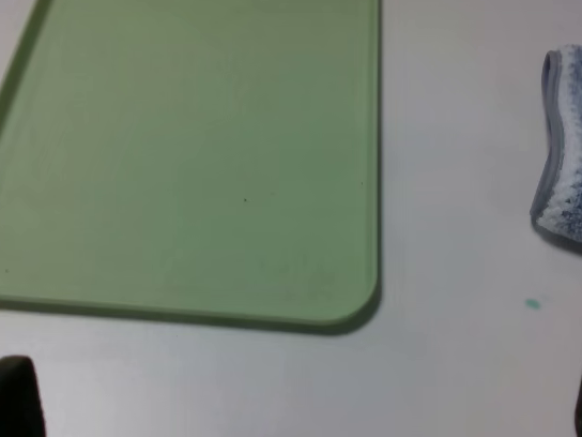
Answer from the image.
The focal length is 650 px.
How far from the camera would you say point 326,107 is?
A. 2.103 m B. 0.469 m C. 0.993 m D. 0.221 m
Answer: B.
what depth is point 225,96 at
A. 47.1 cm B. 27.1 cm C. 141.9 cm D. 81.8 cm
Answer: A.
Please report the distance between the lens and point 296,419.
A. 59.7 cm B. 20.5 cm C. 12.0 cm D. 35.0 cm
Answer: D.
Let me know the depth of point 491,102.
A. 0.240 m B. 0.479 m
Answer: B.
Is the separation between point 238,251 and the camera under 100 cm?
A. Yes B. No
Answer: A.
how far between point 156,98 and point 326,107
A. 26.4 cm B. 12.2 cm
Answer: B.
